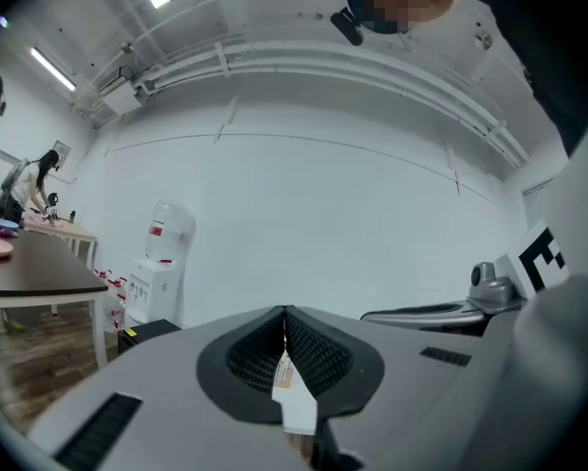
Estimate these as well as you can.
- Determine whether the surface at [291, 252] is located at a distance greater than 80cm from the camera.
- yes
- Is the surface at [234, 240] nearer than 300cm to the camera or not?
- yes
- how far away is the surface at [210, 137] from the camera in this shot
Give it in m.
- 1.251m
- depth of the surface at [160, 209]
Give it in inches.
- 34.5in
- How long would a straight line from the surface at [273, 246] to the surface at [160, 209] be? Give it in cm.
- 87.7cm
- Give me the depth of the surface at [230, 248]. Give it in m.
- 1.075m
